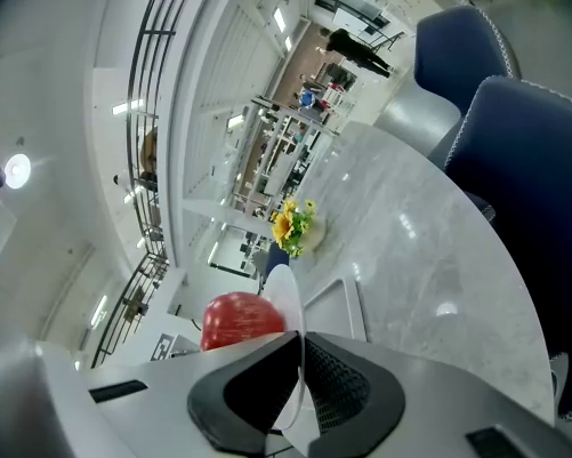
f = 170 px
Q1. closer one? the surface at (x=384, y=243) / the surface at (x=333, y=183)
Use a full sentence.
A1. Of the surface at (x=384, y=243) and the surface at (x=333, y=183), the one in front from the camera's view is the surface at (x=384, y=243).

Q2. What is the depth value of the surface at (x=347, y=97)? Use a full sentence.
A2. In camera coordinates, the surface at (x=347, y=97) has a depth of 364.4 centimetres.

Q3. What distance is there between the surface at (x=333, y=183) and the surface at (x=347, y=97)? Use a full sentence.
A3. The estimated distance from the surface at (x=347, y=97) to the surface at (x=333, y=183) is 447.8 centimetres.

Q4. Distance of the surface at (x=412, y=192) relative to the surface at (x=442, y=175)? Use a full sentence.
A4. The distance of the surface at (x=442, y=175) from the surface at (x=412, y=192) is about 6.3 centimetres.

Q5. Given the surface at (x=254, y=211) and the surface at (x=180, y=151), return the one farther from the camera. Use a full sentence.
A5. Of the pair the surface at (x=254, y=211) and the surface at (x=180, y=151), the one farther out is the surface at (x=254, y=211).

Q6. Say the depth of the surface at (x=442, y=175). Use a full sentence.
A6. The surface at (x=442, y=175) lies at roughly 21.8 centimetres from the camera.

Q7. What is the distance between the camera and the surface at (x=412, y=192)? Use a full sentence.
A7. The depth at the surface at (x=412, y=192) is 27.3 centimetres.

